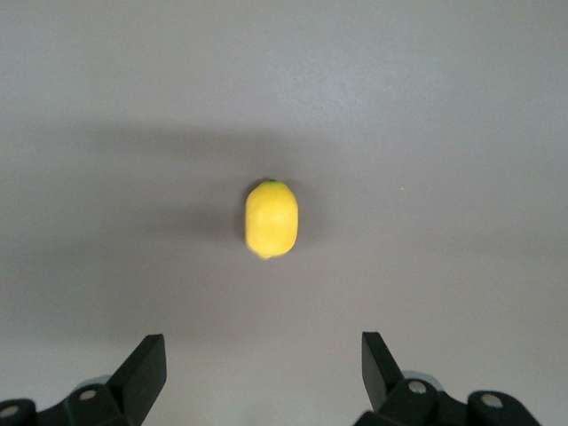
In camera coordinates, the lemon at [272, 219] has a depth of 36 cm.
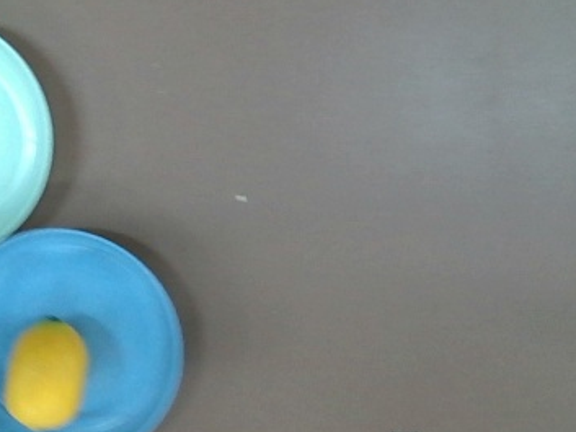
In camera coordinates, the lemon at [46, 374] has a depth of 46 cm.
